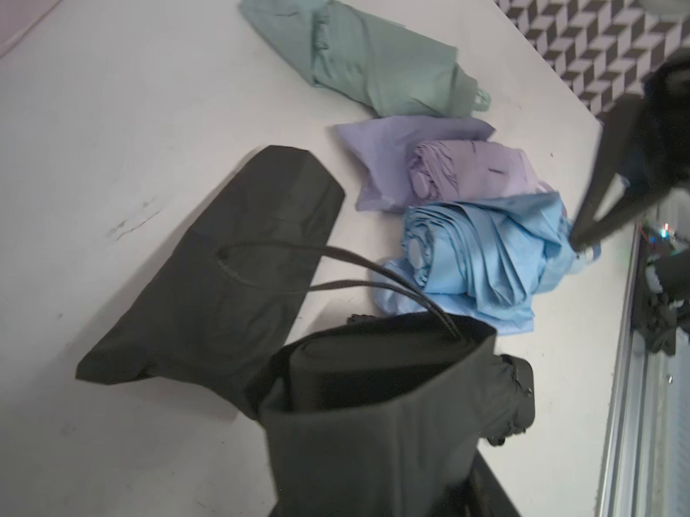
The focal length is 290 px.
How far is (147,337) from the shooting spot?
14.7cm

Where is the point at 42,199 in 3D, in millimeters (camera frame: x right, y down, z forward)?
(-169, -31, 184)

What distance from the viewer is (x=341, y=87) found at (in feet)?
0.89

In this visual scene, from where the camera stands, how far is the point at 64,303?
16.9cm

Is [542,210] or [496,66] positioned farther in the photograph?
[496,66]

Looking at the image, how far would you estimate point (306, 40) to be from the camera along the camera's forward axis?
9.78 inches

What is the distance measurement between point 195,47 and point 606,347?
477 mm

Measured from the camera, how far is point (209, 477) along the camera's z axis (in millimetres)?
160

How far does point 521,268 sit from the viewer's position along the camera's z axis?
0.657 ft

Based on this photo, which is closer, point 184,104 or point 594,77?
point 184,104

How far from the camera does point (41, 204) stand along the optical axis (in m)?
0.18

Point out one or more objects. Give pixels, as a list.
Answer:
- sleeved black umbrella (388, 376)

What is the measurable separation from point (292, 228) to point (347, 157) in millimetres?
99

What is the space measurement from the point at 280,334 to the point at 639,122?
0.23 m

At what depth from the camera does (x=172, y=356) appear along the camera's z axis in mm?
146

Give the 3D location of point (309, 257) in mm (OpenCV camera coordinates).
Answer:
(-23, 1, 200)

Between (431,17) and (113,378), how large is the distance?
1.502 feet
